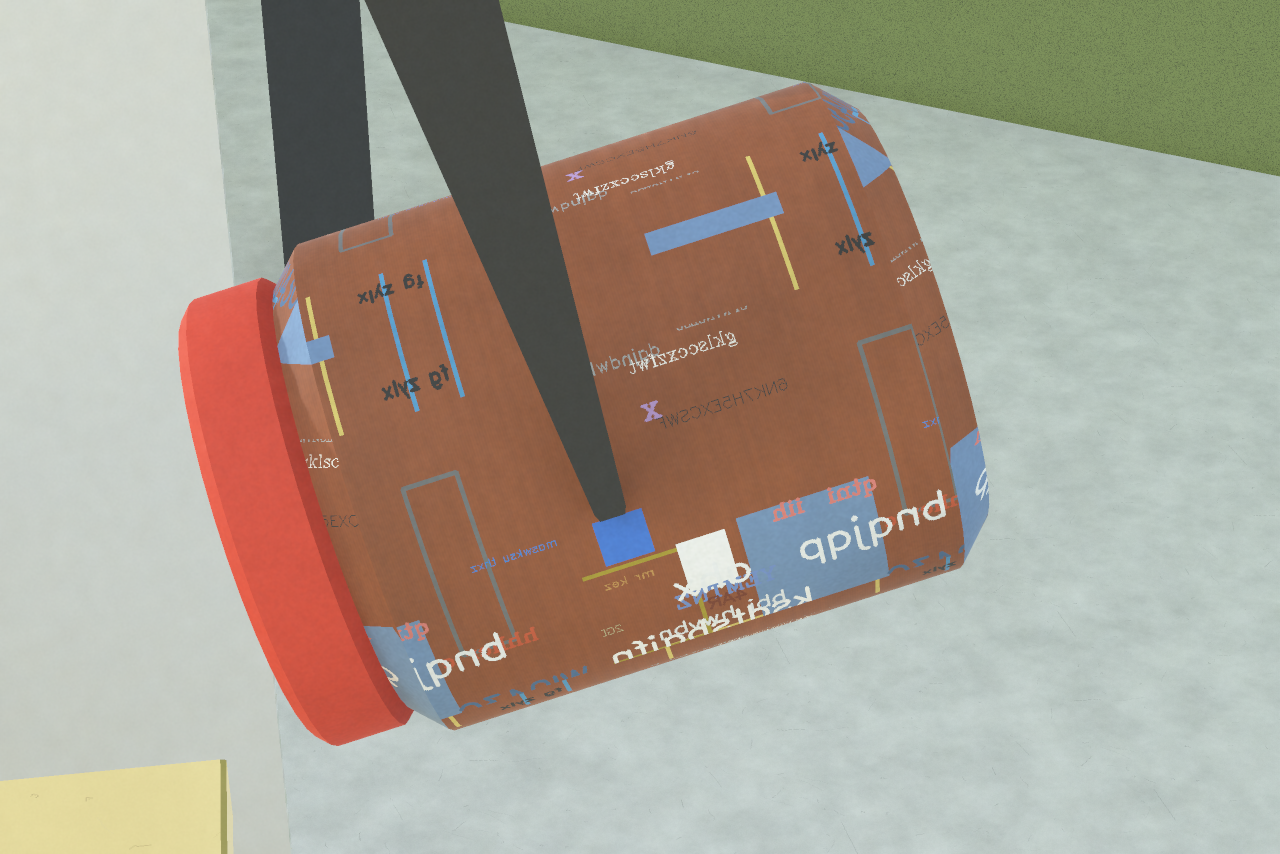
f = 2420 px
The distance between the camera and the jar near (714, 407) comes out to 340 millimetres.
Between point (1075, 578) and point (517, 438), the object deeper in the scene is point (1075, 578).
Along the camera's viewing axis, point (419, 630) is 347 millimetres out.
The real-world distance between point (517, 438) and the jar near (714, 407) is approximately 28 millimetres.
Between point (195, 824) and point (952, 318), the greater distance from the camera belongs to point (952, 318).
Of the two, point (195, 272) and point (991, 449), the one nearest the camera is point (195, 272).
